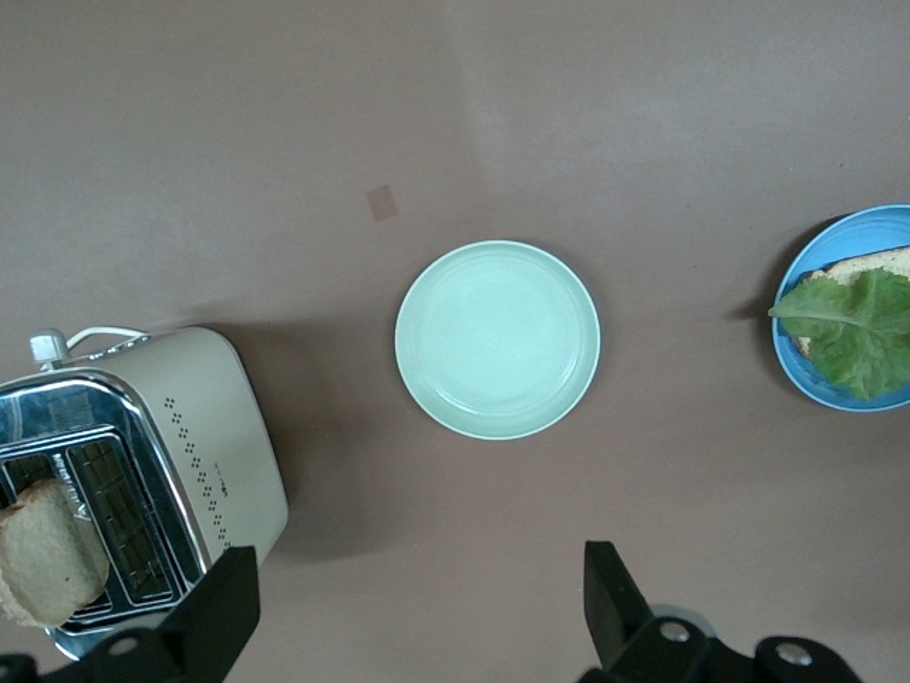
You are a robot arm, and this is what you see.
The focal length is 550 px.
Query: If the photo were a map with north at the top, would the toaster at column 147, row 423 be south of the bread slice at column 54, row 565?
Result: no
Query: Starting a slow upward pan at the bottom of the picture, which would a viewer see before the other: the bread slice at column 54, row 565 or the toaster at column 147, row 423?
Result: the bread slice
